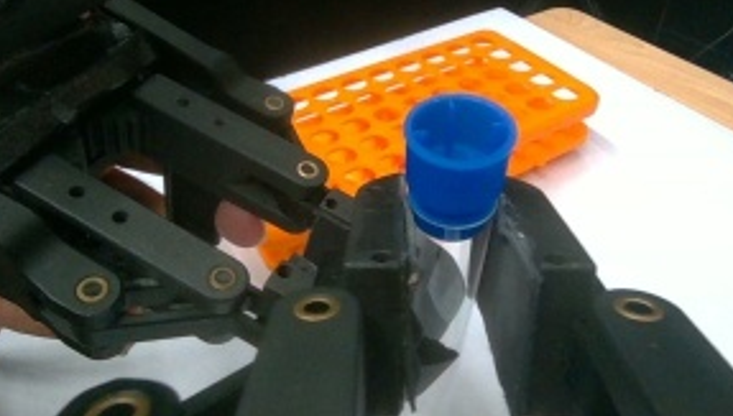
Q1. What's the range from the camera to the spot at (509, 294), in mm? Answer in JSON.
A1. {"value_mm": 81}

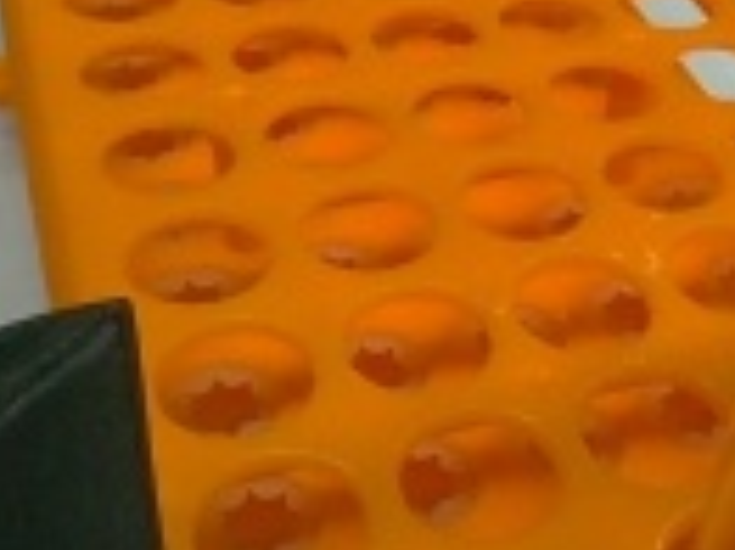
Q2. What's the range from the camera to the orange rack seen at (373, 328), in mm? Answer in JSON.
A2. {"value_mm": 161}

